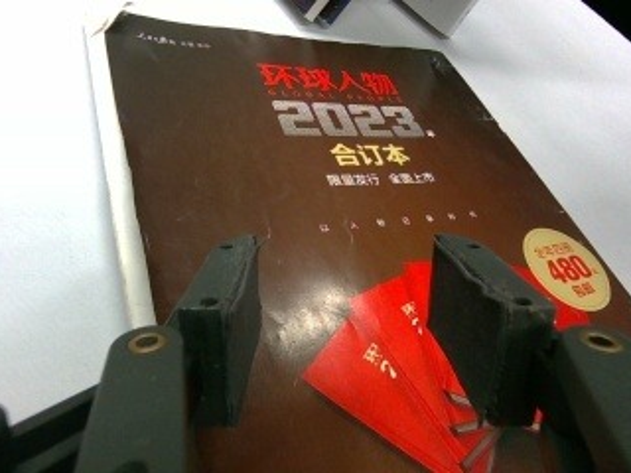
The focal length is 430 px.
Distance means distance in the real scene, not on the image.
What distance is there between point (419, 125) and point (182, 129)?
It's about 12.2 centimetres.
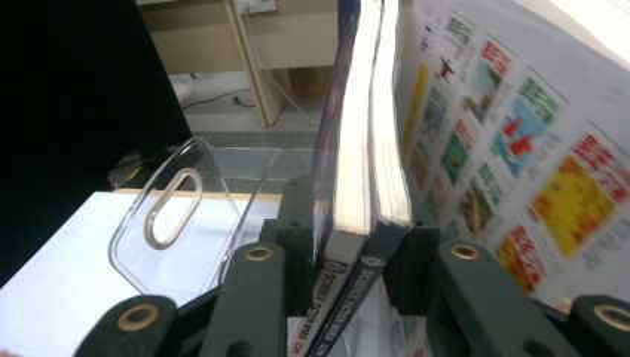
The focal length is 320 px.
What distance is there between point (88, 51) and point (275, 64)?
It's about 75.8 centimetres.
